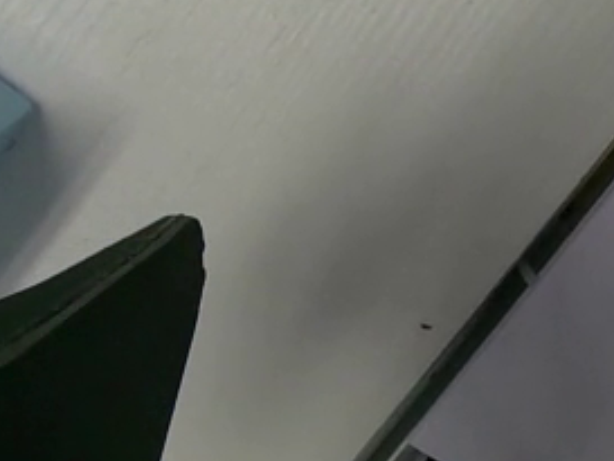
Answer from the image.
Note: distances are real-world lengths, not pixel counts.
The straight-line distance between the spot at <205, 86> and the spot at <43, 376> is 15 cm.
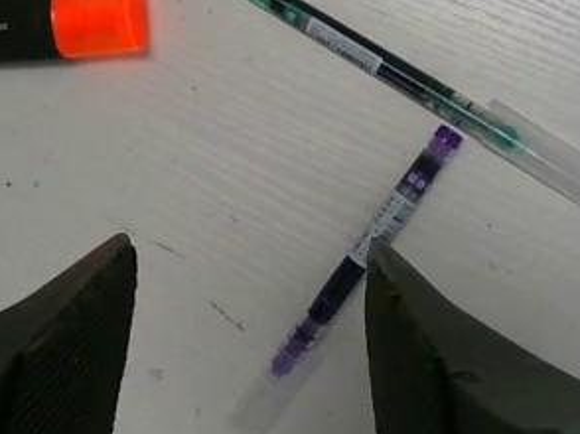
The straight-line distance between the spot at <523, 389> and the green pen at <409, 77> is 20 cm.
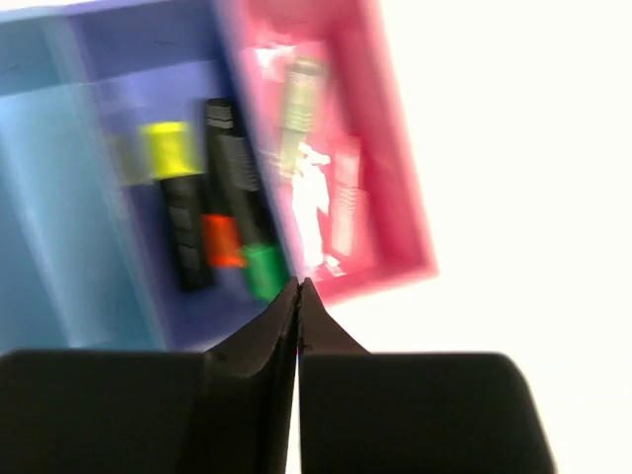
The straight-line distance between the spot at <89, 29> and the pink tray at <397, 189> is 18 cm.
